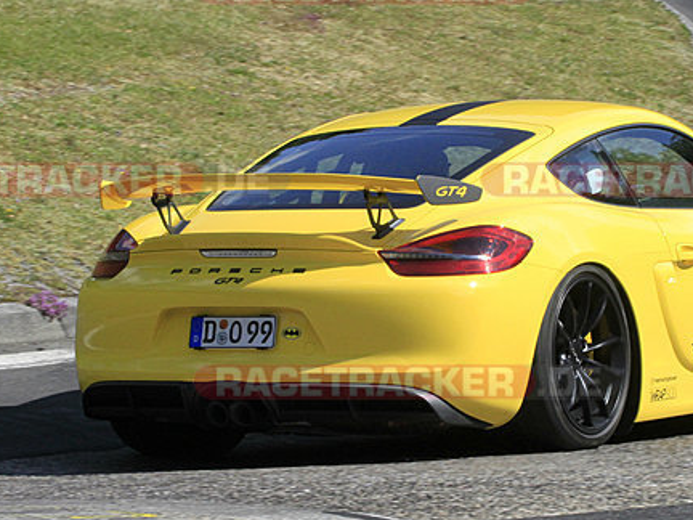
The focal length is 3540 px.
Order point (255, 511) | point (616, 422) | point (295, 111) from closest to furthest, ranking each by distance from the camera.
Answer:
point (255, 511) → point (616, 422) → point (295, 111)

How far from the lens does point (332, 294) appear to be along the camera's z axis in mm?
12809

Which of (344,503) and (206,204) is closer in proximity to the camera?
(344,503)

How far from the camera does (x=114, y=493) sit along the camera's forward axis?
12.5 metres

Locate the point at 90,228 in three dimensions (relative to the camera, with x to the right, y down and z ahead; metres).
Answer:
(-1.74, -0.21, 24.12)

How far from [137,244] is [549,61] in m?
23.9

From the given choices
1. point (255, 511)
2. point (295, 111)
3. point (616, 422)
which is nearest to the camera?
point (255, 511)

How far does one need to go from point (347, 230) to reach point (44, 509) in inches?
78.2

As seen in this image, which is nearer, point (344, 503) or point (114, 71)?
point (344, 503)

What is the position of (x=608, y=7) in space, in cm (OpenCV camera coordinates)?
(318, -306, 4283)

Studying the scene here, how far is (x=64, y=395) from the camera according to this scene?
678 inches

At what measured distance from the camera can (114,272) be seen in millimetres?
13861

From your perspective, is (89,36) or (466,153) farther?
(89,36)

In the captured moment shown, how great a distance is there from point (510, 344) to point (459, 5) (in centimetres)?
2855

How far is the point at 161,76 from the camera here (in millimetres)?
31998

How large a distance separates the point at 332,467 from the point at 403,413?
0.58 meters

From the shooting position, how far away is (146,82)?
1236 inches

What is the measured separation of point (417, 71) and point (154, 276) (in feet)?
72.7

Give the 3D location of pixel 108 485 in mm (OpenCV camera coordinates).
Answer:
(-869, 822, 12946)

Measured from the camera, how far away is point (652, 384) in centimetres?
1417

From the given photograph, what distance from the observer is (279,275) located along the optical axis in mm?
12983

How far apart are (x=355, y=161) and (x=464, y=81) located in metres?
20.9

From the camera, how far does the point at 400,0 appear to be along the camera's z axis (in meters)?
40.7
